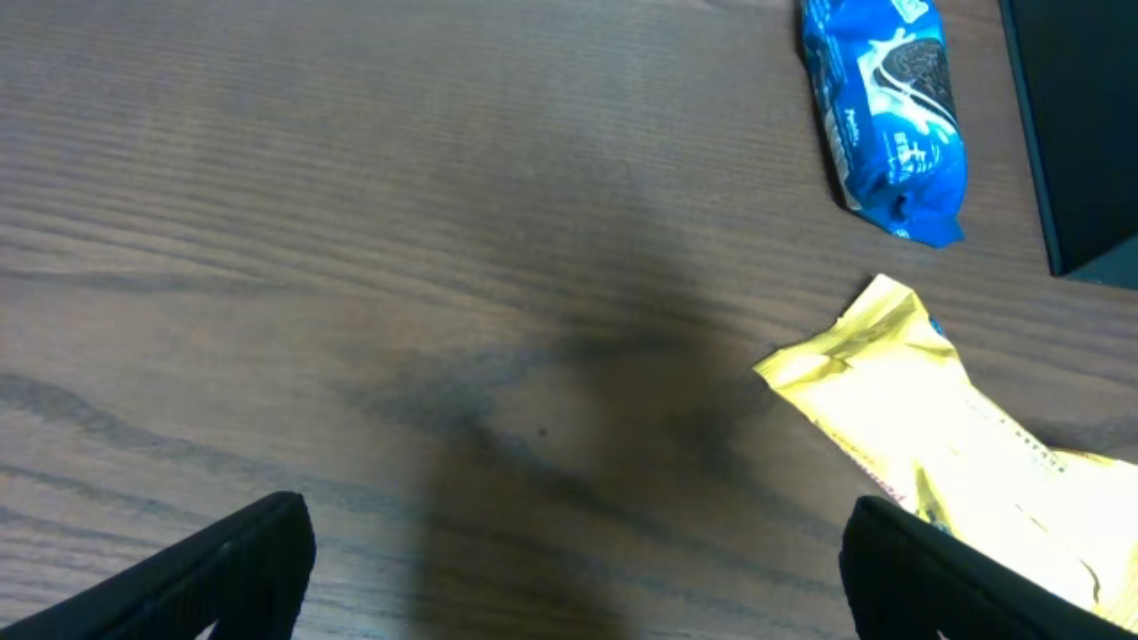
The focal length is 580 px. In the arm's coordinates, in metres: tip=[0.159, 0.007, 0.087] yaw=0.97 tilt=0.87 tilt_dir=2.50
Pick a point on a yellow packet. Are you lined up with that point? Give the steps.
Yellow packet: pixel (962, 443)
Going straight down, the gripper lands at: (556, 549)
Error right in the image ≈ 0.121 m
Error up in the image ≈ 0.029 m
Image right, in the arm's axes = (cos(yaw), sin(yaw)) = (cos(0.97), sin(0.97)) = (0.565, 0.825)
Image up, in the arm's axes = (-sin(yaw), cos(yaw)) = (-0.825, 0.565)
Move = error right × image right + error up × image up = 0.121 × (0.565, 0.825) + 0.029 × (-0.825, 0.565) = (0.044, 0.116) m
Target = tip + move = (0.159, 0.007) + (0.044, 0.116) = (0.203, 0.123) m
Distance to move = √(0.044² + 0.116²) = 0.124 m
Lined up (within 0.02 m)? 0.124 ≥ 0.02, so no
